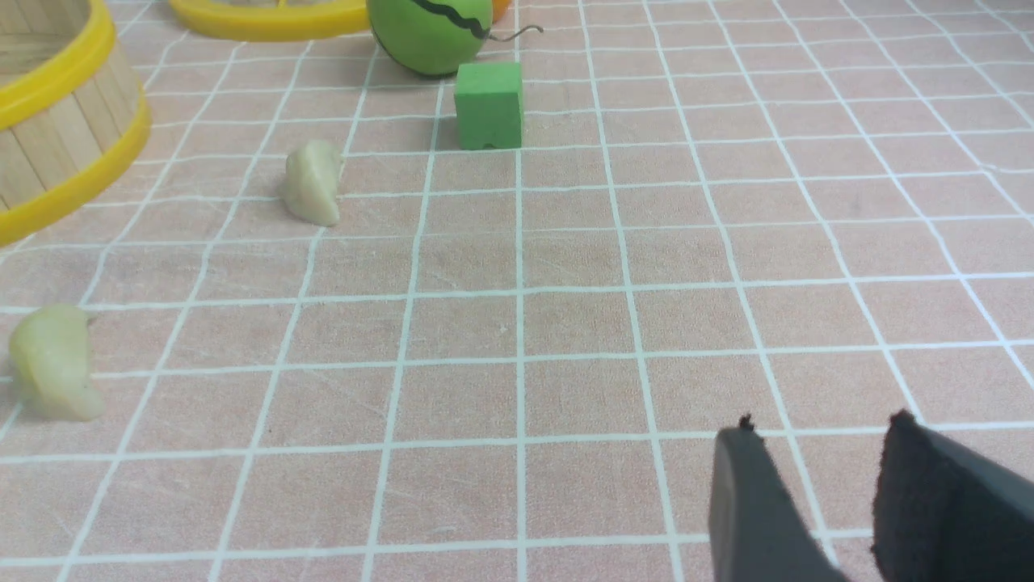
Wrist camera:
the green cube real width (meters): 0.036
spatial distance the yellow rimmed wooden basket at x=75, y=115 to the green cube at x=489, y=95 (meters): 0.206
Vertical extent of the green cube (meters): 0.035
